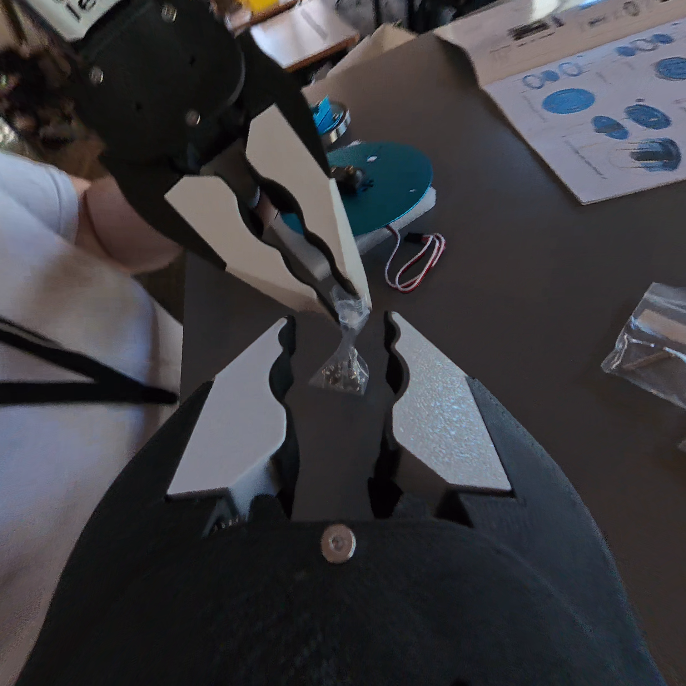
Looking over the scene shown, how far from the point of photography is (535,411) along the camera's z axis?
145mm

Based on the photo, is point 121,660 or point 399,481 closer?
point 121,660

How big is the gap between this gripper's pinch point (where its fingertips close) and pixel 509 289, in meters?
0.112

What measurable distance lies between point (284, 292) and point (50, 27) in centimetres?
12.6

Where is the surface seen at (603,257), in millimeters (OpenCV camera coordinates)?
(160, -53, 177)

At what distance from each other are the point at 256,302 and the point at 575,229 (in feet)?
0.764

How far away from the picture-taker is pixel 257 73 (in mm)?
128

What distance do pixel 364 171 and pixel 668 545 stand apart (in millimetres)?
260

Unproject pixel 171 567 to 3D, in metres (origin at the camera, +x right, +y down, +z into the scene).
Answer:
(-0.028, 0.037, 0.047)

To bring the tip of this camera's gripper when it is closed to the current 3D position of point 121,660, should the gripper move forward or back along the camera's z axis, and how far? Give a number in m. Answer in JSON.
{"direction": "back", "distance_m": 0.115}

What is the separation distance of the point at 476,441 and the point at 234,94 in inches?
6.48

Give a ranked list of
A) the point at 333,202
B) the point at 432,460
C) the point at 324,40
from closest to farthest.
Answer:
the point at 432,460
the point at 333,202
the point at 324,40

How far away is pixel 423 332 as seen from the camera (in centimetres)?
18.2

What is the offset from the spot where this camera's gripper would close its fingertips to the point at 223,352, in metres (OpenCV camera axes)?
(-0.088, 0.021, 0.063)

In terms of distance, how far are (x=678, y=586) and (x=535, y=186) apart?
239 millimetres

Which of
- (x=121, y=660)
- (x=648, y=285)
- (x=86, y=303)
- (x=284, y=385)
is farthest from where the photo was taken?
(x=86, y=303)

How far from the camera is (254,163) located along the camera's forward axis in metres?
0.131

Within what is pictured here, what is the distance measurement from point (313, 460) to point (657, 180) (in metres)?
0.289

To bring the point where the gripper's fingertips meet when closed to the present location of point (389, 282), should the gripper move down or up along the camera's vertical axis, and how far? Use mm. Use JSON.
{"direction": "up", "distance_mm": 30}

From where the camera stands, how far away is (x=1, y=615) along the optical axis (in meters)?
0.134

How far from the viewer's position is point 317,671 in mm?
38

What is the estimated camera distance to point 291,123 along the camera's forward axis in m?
0.130

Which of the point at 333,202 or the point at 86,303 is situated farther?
the point at 86,303

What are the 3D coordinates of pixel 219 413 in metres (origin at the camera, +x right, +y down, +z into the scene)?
(-0.035, 0.020, 0.081)

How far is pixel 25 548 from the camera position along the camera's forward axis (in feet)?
0.469

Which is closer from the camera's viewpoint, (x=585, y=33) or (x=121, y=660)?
(x=121, y=660)

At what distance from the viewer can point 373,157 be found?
238mm
